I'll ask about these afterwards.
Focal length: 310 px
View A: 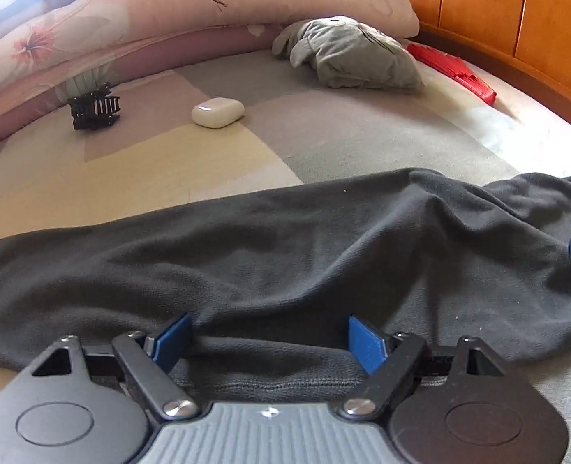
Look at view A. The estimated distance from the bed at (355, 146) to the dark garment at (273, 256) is 15.4cm.
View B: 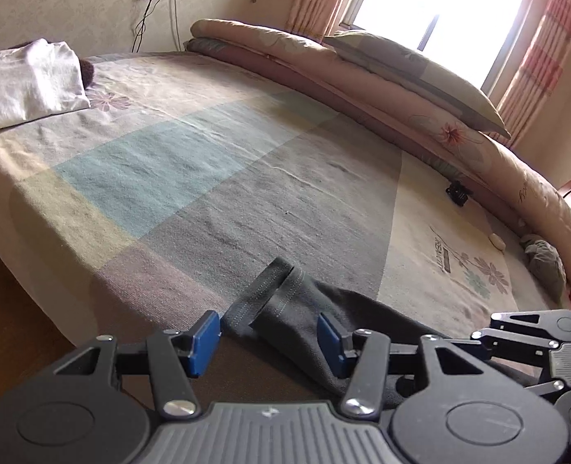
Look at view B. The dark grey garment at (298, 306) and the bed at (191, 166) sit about 25.0cm from each other.
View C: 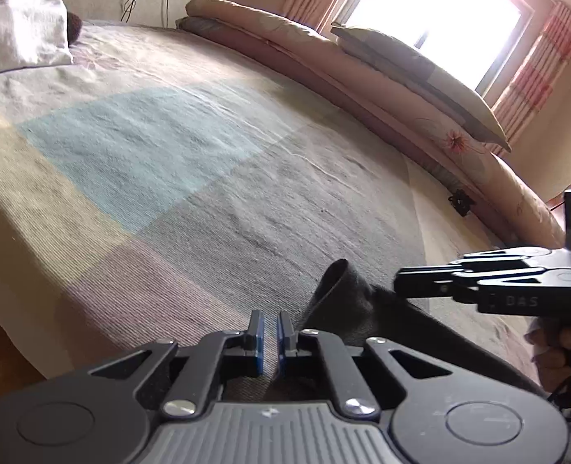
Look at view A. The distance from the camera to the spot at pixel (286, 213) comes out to 21.0cm.
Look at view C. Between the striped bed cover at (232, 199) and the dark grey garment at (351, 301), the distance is 12.6cm.
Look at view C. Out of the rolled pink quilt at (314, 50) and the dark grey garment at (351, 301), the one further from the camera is the rolled pink quilt.
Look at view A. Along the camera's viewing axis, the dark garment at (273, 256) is 18.6cm out.
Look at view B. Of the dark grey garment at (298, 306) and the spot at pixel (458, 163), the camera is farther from the spot at pixel (458, 163).
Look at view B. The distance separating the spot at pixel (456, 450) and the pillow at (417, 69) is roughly 108.9cm.
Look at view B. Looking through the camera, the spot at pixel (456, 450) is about 4.0cm away.
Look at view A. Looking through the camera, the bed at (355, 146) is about 27.9cm away.
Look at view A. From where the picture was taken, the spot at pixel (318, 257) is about 18.5cm away.
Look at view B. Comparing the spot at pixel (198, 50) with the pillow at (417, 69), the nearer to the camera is the pillow at (417, 69).
